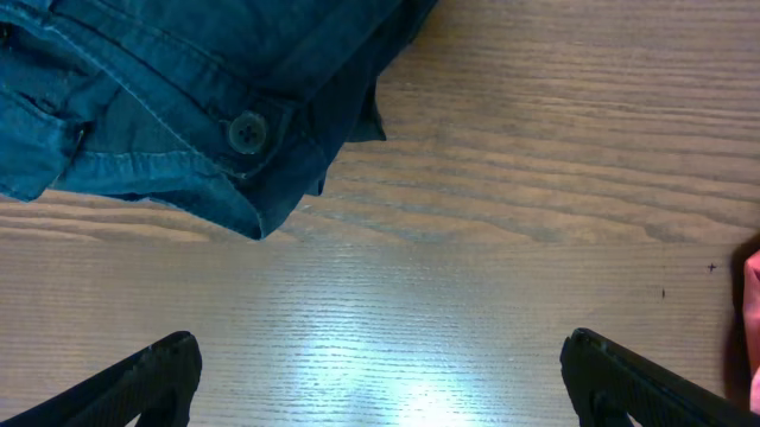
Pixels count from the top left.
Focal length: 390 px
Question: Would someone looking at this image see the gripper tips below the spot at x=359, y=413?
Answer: no

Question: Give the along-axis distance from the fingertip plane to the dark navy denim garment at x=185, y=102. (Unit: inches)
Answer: 3.1

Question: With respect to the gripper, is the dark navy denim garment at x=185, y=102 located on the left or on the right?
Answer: left

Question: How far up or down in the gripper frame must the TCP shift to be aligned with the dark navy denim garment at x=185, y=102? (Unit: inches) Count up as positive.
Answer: 1.8

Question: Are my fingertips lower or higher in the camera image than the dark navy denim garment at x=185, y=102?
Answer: lower

